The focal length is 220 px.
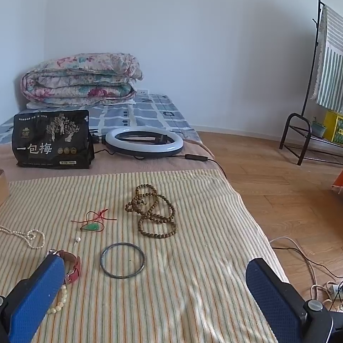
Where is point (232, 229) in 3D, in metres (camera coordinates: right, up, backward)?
(0.120, -0.110, -0.405)

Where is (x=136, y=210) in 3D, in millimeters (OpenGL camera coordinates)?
(-65, -73, -403)

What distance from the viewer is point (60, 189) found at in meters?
0.446

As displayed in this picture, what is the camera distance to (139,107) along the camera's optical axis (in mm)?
1250

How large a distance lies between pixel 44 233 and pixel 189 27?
5.766 feet

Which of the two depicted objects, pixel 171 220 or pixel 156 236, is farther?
pixel 171 220

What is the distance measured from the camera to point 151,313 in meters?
0.240

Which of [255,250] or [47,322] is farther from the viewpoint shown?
[255,250]

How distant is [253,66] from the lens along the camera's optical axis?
1.700 meters

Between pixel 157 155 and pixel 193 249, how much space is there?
0.331 metres

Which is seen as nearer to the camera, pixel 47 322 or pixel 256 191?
pixel 47 322

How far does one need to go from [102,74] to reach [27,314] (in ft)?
4.254

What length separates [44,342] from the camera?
0.172 metres

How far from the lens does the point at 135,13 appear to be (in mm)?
1364

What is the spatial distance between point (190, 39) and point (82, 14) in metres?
0.878

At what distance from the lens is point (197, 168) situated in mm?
608

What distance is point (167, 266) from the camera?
1.043 feet

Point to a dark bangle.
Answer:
(122, 260)
